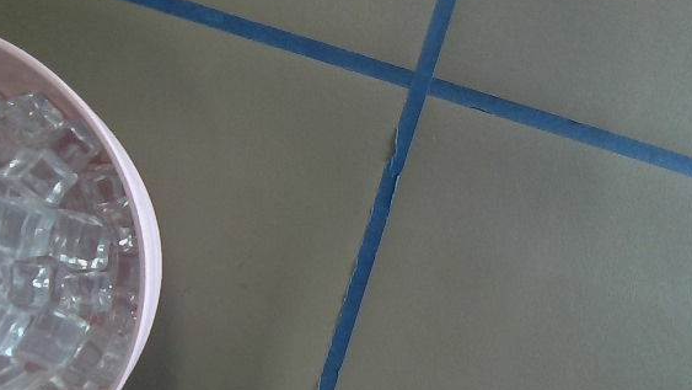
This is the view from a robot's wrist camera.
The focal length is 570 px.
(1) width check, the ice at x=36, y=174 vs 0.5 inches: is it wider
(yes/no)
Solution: Yes
